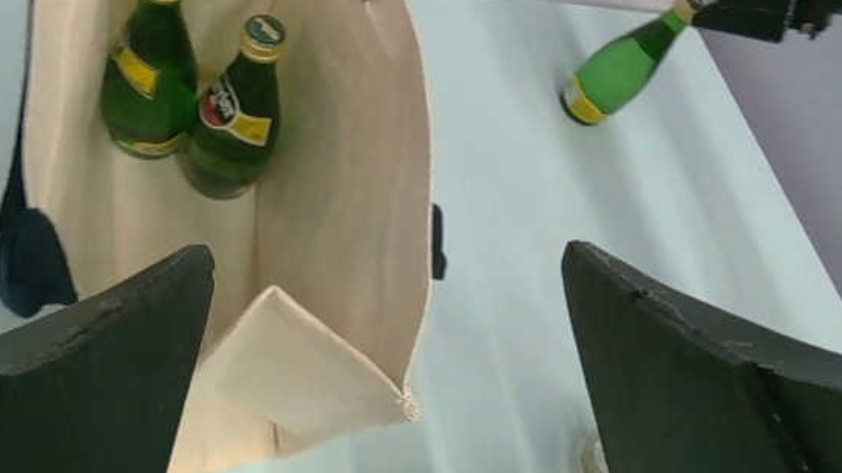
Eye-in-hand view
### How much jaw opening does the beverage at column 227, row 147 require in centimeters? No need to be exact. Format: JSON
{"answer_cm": 5}

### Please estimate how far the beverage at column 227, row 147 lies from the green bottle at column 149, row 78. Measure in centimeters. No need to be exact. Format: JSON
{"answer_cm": 7}

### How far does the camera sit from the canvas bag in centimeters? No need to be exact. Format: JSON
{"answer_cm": 36}

